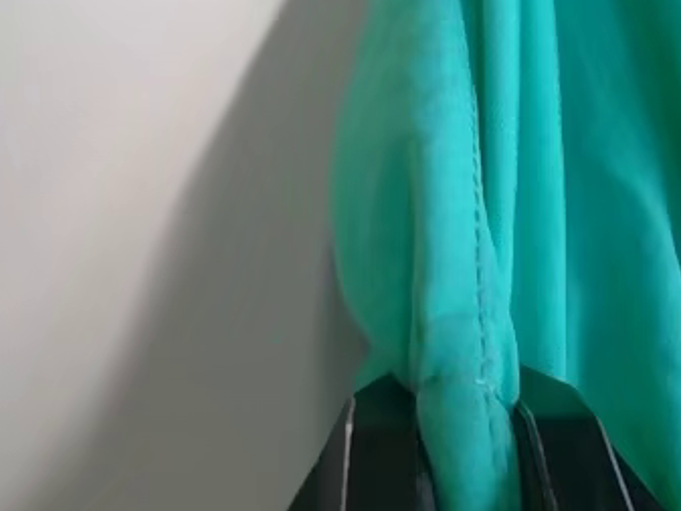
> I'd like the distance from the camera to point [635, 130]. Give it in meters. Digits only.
0.13
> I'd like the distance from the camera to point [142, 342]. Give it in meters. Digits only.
0.11
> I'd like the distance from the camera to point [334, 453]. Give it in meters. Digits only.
0.07
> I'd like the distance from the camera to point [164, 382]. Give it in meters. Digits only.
0.11
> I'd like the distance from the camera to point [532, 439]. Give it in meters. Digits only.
0.07
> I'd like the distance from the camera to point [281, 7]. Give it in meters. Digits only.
0.14
